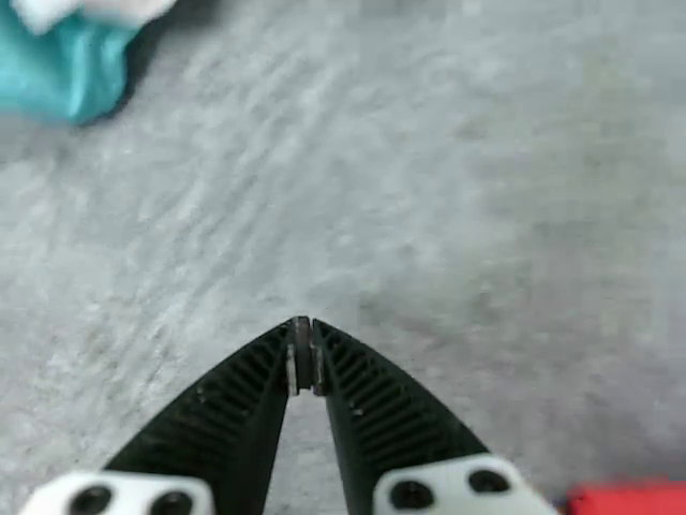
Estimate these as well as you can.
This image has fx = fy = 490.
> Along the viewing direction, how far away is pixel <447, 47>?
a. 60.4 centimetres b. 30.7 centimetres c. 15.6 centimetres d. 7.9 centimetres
c. 15.6 centimetres
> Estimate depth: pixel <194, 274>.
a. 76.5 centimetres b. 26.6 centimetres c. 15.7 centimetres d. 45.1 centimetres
c. 15.7 centimetres
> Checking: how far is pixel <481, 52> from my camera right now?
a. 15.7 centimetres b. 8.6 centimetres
a. 15.7 centimetres
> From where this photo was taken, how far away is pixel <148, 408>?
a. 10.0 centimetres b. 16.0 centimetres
b. 16.0 centimetres
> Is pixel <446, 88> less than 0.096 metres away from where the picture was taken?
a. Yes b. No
b. No
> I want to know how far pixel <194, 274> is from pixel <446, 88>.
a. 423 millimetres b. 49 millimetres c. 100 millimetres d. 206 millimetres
c. 100 millimetres
